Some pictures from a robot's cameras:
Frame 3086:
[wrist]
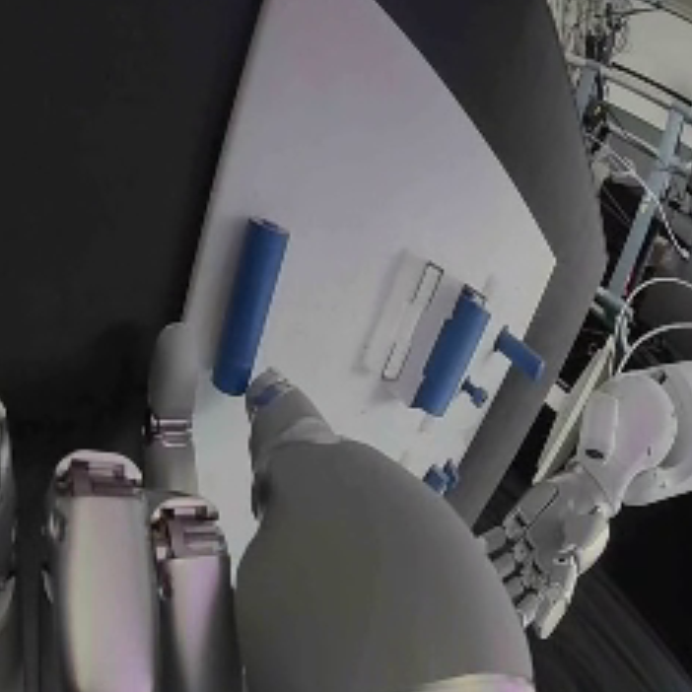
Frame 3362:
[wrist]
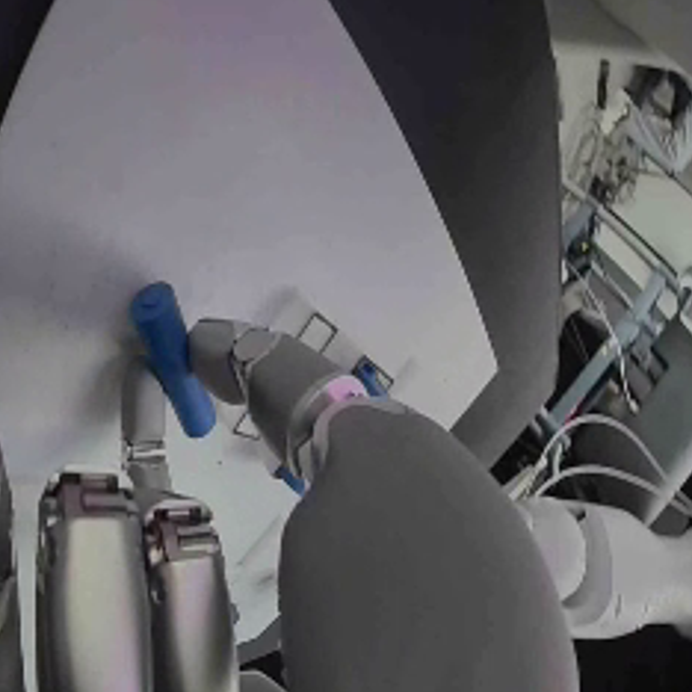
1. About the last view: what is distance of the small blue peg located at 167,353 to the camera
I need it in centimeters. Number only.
11.9
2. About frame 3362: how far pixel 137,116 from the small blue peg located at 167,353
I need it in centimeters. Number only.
6.0
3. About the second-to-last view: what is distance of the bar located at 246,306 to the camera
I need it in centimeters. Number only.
12.8
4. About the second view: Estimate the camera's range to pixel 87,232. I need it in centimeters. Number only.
9.5
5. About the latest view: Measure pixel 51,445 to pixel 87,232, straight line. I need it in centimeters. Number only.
6.9
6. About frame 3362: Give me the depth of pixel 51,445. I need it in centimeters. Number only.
11.6
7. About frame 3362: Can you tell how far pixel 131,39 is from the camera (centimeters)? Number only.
8.0
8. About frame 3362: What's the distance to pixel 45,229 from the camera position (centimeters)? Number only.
8.5
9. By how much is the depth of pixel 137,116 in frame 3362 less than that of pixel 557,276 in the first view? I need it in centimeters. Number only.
35.7
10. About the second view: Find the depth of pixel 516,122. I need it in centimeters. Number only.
20.6
